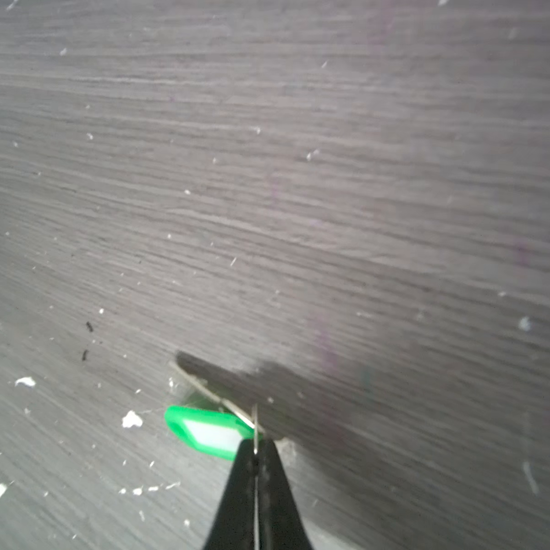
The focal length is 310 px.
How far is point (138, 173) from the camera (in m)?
0.145
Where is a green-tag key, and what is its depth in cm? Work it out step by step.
Location: (208, 431)
Edges: (200, 452), (213, 411)
Apparent size = sqrt((213 - 200)^2 + (452 - 411)^2) = 43 px
Actual size: about 1.6 cm
Depth = focal length * actual size / apparent size = 310 * 1.6 / 43 = 11.5 cm
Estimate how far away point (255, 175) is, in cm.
12.2
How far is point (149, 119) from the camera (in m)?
0.144
